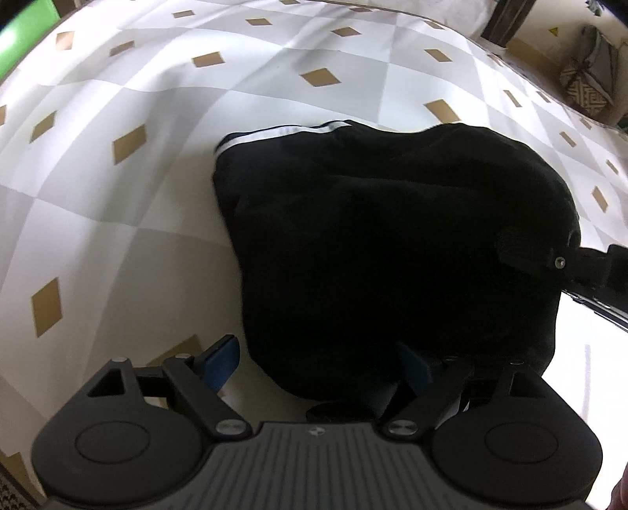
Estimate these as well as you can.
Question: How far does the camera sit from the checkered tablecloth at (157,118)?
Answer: Somewhere near 25.4 centimetres.

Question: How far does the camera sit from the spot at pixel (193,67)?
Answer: Somewhere near 30.5 centimetres.

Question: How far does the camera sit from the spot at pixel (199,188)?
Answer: Somewhere near 21.1 centimetres.

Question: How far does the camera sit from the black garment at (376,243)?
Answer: Somewhere near 13.5 centimetres.

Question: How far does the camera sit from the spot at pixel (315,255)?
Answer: Somewhere near 13.8 centimetres.

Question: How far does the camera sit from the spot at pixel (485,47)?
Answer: Somewhere near 96.0 centimetres.

